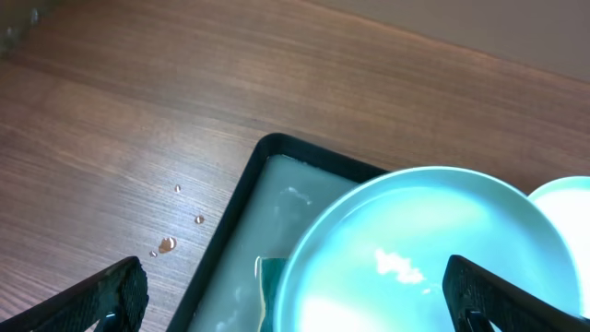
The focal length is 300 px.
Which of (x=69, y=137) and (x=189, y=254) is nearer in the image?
(x=189, y=254)

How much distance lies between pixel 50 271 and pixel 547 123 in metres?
0.643

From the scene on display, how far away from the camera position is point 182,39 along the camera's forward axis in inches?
17.76

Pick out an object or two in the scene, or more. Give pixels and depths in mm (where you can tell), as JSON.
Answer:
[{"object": "wet black tray", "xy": [241, 197], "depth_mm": 332}, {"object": "green-yellow sponge", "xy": [268, 288], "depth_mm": 303}, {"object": "plate", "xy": [424, 249]}]

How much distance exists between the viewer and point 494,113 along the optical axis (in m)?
0.419

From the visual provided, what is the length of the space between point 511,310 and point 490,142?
402mm

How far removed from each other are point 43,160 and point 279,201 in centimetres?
29.3

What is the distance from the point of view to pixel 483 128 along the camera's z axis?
0.408 metres

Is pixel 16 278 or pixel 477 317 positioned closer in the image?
pixel 477 317

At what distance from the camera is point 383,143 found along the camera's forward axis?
0.391 meters

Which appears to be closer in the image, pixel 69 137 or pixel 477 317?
pixel 477 317

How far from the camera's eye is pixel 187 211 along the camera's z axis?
1.126ft

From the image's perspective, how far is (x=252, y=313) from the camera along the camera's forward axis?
0.987ft

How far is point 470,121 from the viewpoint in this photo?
0.412m

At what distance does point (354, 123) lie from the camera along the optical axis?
402mm

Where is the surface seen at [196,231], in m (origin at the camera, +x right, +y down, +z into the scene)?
(-0.110, 0.072, 0.335)

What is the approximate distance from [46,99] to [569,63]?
727 millimetres

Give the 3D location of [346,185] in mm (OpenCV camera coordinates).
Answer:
(61, 23, 360)
